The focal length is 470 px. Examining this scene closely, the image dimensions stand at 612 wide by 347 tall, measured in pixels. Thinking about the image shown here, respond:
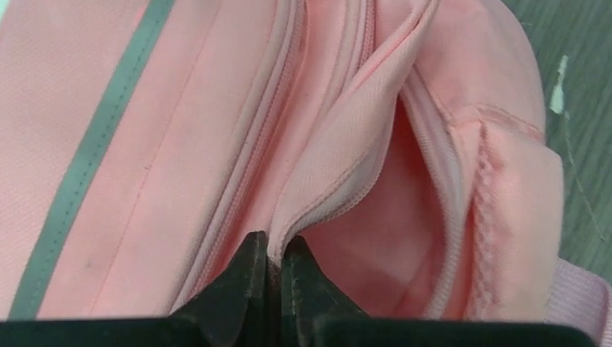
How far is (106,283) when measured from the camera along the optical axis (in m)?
0.160

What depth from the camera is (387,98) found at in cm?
13.4

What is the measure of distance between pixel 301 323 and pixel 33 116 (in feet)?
0.548

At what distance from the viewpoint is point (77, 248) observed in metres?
0.167

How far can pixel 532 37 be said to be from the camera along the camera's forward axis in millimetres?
215

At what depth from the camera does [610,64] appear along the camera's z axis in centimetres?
19.5

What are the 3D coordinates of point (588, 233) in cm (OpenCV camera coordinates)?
(10.5, 2.2, 17.7)

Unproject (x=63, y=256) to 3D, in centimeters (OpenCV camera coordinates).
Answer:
(-9.1, 3.1, 16.9)

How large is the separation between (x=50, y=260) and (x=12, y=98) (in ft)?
0.251

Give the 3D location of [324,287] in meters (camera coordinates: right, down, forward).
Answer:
(0.004, 0.024, 0.099)

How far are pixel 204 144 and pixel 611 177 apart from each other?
5.96 inches

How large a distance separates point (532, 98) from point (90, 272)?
0.164 metres

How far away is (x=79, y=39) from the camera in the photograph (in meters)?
0.190

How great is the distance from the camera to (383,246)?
0.569 ft

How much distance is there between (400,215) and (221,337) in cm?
11.5

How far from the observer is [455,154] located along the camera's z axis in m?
0.139

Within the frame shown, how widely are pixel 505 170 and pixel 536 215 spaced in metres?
0.015

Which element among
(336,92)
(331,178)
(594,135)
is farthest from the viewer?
(594,135)

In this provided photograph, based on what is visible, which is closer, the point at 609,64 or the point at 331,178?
the point at 331,178

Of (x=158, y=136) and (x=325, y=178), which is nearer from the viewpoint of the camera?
(x=325, y=178)

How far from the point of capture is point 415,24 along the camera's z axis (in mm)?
137

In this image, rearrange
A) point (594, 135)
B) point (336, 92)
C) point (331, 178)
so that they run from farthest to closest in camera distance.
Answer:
point (594, 135) > point (336, 92) > point (331, 178)

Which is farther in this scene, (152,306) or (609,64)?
(609,64)
